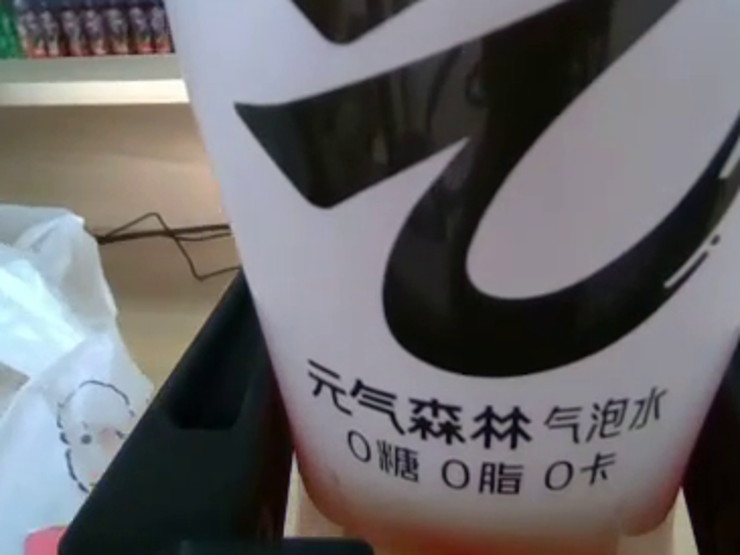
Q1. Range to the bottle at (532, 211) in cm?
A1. Approximately 5.4 cm.

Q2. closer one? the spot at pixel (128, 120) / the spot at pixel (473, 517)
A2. It looks like the spot at pixel (473, 517) is nearer.

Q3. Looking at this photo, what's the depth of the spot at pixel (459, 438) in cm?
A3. I'd say 7.1 cm.

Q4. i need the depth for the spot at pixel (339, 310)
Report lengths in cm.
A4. 6.6 cm from the camera.

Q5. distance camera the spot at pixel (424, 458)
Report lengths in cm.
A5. That's 7.4 cm.

